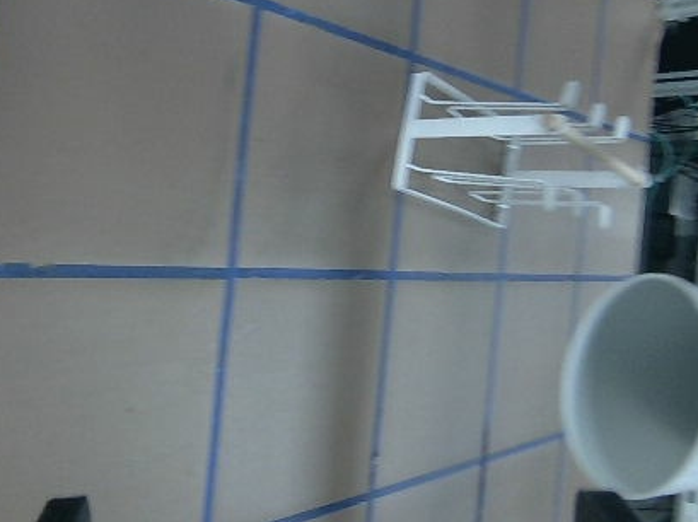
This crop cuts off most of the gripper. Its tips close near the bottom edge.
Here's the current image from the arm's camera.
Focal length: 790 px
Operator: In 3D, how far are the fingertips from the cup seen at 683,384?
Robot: Around 10.7 inches.
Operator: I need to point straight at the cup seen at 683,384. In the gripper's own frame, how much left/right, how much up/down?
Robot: 7.0 inches to the right and 1.5 inches down.
